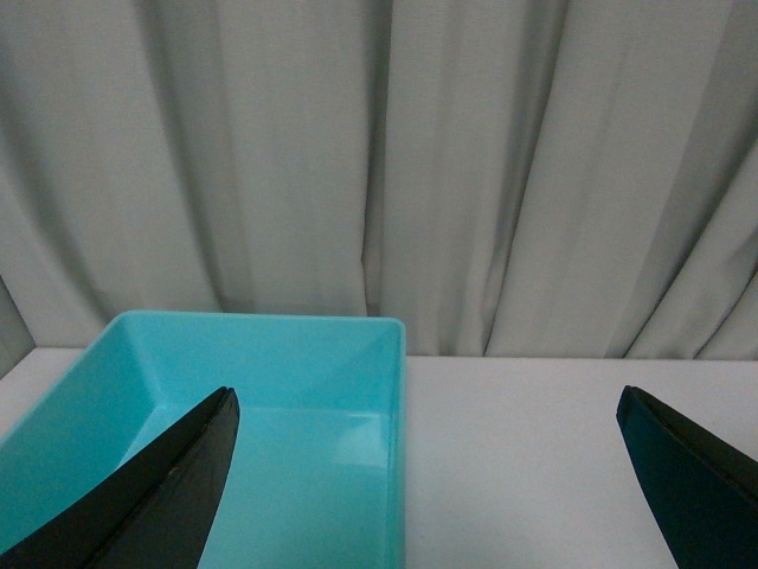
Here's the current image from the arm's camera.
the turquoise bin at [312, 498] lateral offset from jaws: 2.4 in left
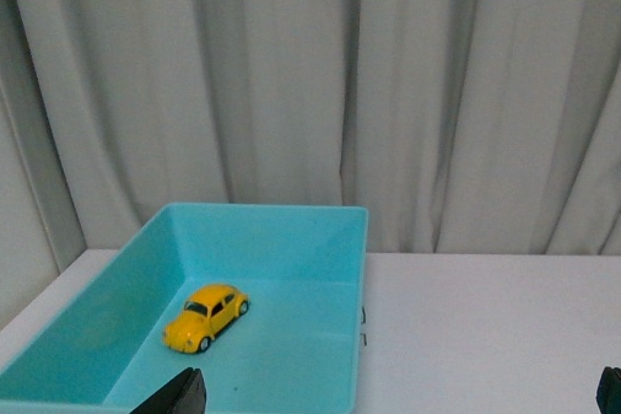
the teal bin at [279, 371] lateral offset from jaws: 3.0 in left
